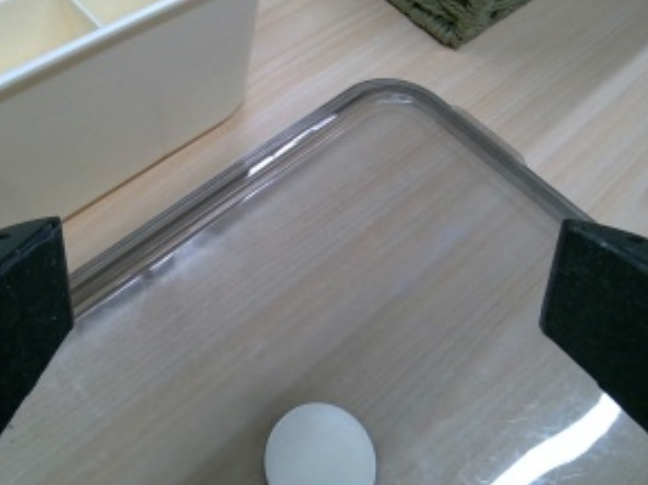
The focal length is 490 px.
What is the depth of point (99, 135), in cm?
16.0
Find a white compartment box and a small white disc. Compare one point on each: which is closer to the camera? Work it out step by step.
White compartment box: pixel (7, 83), depth ≈ 12.0 cm
Small white disc: pixel (320, 463), depth ≈ 14.9 cm
Comparison: 12.0 < 14.9
Answer: white compartment box
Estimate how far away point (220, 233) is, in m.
0.190
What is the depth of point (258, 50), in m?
0.238
